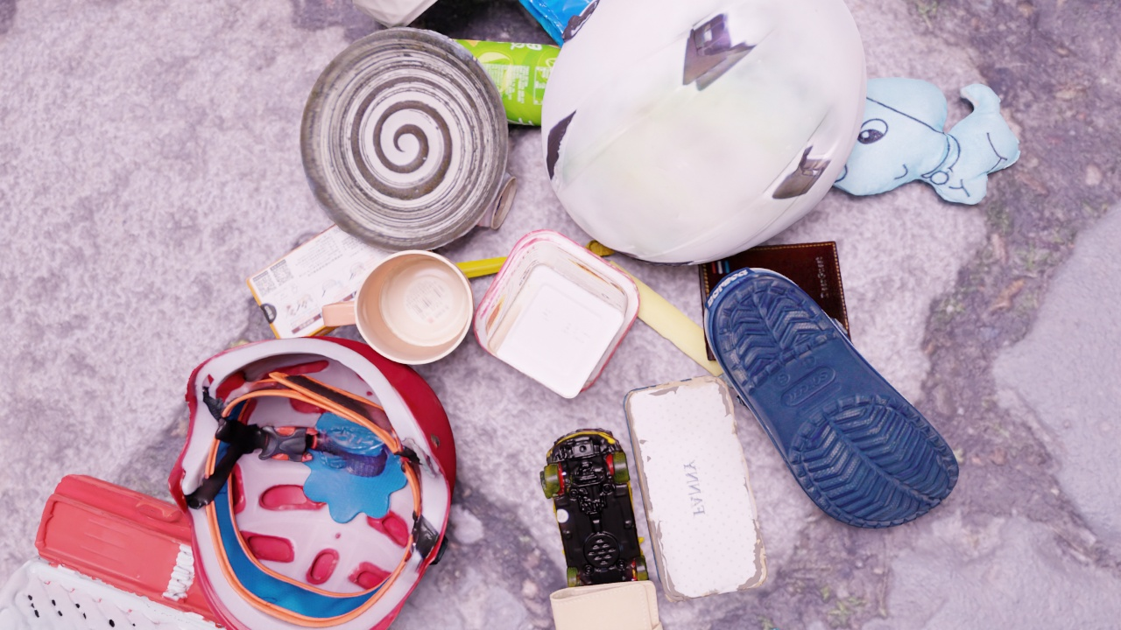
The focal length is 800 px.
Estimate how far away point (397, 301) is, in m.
0.583
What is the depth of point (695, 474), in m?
0.616
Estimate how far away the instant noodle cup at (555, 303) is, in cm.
62.4
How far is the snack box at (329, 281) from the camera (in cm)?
70.5
